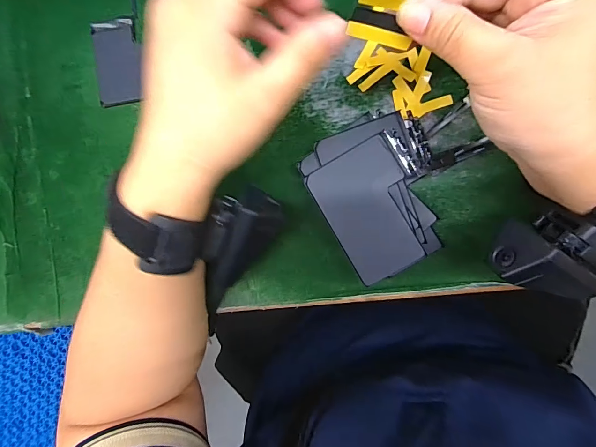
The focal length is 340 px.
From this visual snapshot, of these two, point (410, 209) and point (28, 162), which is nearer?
point (410, 209)

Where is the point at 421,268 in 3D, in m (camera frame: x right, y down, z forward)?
(0.094, 0.034, 0.257)

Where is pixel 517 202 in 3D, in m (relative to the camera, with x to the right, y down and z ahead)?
(0.153, -0.015, 0.236)

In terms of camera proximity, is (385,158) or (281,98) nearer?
(281,98)

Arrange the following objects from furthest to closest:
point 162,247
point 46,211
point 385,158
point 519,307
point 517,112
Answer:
point 519,307 > point 46,211 > point 385,158 > point 162,247 > point 517,112

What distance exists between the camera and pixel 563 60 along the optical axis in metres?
0.14

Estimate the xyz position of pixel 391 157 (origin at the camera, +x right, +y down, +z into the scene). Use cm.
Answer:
(6.3, -4.5, 23.0)

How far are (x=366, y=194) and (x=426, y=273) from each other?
0.08m

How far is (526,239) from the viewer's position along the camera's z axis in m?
0.18

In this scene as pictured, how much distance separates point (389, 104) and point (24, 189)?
31.2 cm

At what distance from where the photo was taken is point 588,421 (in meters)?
0.24

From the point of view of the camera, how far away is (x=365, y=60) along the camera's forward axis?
25.2cm

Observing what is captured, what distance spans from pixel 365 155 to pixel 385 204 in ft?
0.12

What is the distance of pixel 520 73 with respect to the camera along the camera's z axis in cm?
14.1

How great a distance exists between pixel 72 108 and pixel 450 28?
0.972ft

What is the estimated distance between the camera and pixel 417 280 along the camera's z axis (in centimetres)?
25.7

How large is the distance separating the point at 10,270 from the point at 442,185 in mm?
368

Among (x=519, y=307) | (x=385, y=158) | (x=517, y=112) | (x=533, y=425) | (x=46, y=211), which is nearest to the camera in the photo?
(x=517, y=112)

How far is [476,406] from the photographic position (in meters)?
0.30

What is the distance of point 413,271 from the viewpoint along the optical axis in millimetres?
259

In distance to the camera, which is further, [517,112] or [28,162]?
[28,162]

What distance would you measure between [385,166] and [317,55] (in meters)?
0.10

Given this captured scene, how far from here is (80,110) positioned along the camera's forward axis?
0.29m
